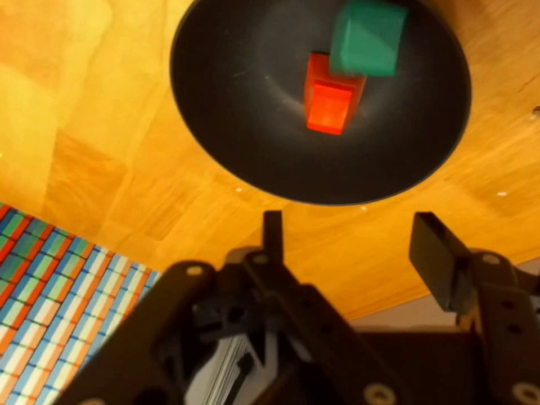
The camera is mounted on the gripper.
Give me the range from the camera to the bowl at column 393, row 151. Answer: about 29 cm
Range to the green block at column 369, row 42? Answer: about 22 cm
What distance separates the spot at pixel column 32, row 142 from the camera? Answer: about 45 cm
